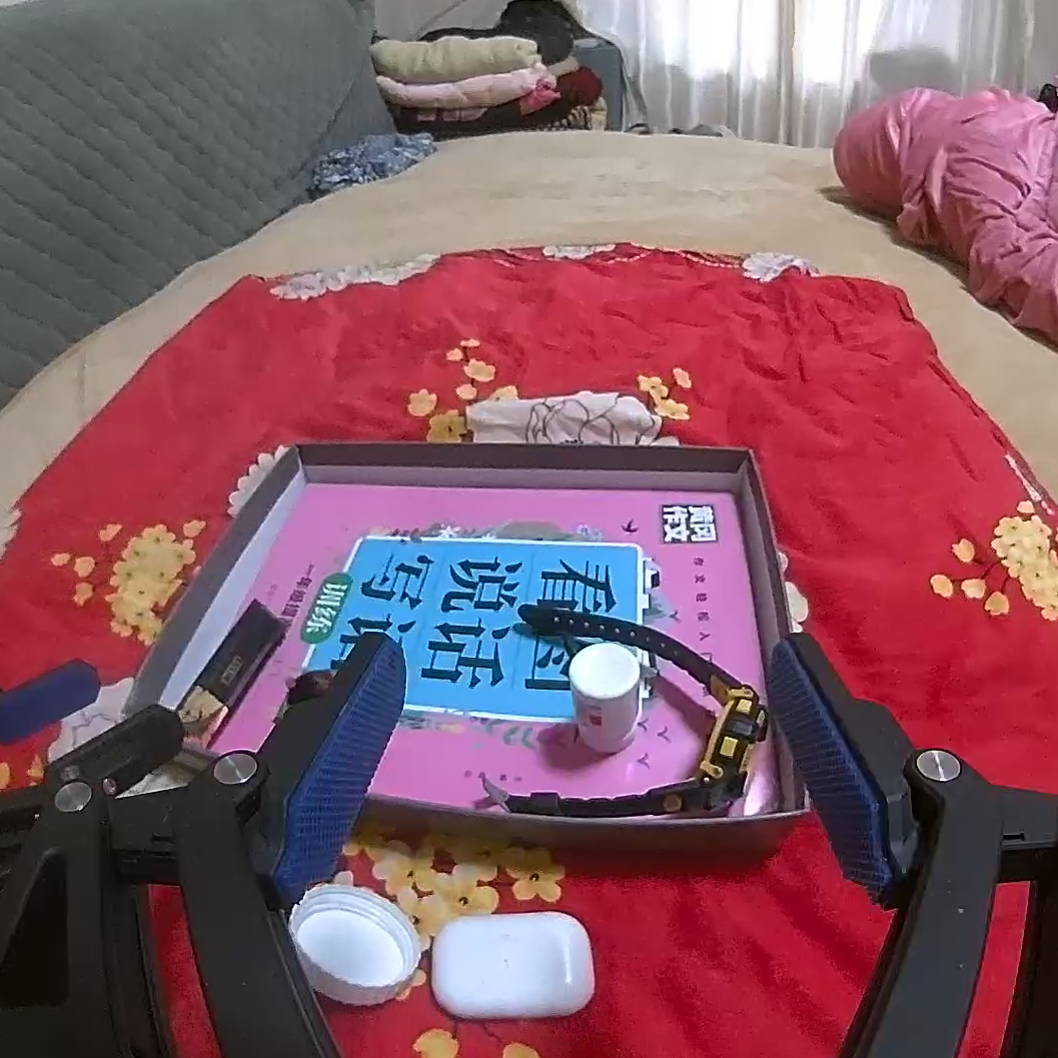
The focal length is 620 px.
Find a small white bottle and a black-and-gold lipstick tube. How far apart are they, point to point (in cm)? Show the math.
Small white bottle: pixel (604, 693), depth ≈ 21.9 cm
Black-and-gold lipstick tube: pixel (234, 674), depth ≈ 25.4 cm
Gap in the image plane ≈ 17.9 cm
Depth gap = 25.4 - 21.9 = 3.5 cm
Distance = √(gap in the image plane² + depth gap²) = √(17.9² + 3.5²) = 18.2 cm
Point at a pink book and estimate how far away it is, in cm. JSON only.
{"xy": [502, 521], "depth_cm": 36.4}
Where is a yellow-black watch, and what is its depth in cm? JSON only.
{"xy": [728, 739], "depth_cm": 20.3}
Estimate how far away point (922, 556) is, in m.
0.332
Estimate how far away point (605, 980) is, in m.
0.172
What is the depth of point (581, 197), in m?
0.972
